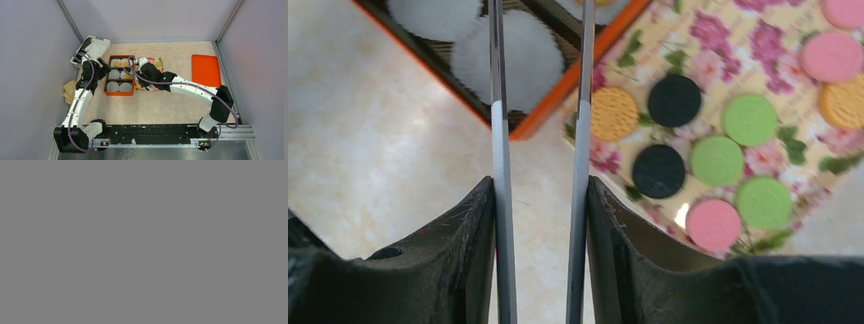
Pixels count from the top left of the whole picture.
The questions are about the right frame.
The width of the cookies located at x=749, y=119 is 4.5 cm.
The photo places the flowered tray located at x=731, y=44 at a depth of 31.0 cm.
